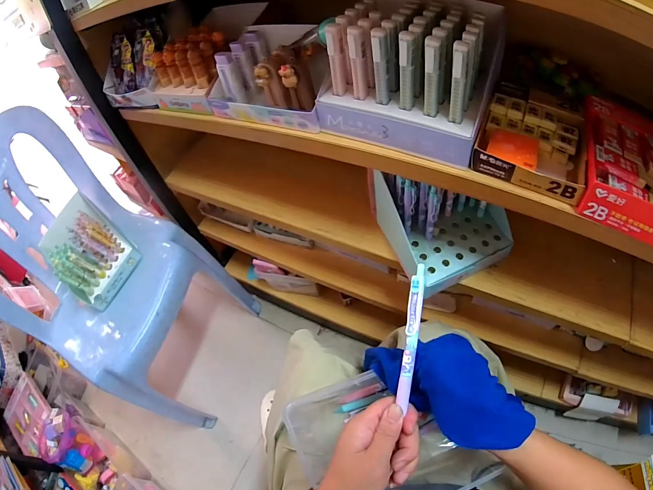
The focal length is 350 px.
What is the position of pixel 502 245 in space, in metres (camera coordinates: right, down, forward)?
(0.238, 0.001, 0.432)

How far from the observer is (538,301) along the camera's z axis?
1.382ft

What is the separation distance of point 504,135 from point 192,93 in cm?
39.4

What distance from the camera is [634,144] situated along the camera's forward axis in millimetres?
239

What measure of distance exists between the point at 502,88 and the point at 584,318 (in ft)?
1.094

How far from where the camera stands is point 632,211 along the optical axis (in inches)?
8.61

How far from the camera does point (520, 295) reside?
1.418 ft

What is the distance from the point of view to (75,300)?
2.233ft

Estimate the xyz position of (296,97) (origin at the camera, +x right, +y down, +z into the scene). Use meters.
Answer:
(-0.035, -0.164, 0.364)

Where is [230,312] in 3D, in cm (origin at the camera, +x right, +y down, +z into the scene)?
(-31.1, 21.6, 108.6)

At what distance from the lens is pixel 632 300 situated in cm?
39.1

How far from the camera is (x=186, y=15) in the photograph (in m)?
0.457

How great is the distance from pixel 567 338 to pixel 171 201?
37.47 inches

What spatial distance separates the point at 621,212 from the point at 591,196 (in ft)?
0.115

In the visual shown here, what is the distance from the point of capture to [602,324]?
0.377 meters

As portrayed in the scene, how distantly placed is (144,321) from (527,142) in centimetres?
66.3

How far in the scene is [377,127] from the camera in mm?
320
